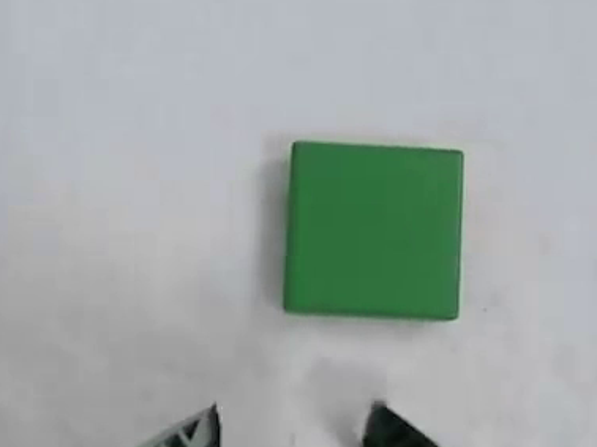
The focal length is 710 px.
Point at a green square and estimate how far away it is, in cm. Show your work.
Pixel: (371, 231)
Opposite edges: (286, 227), (460, 234)
Apparent size = sqrt((460 - 286)^2 + (234 - 227)^2) = 174 px
Actual size: about 3.4 cm
Distance = focal length * actual size / apparent size = 710 * 3.4 / 174 = 13.9 cm
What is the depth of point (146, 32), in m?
0.159
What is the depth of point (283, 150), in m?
0.156
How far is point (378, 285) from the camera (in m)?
0.141
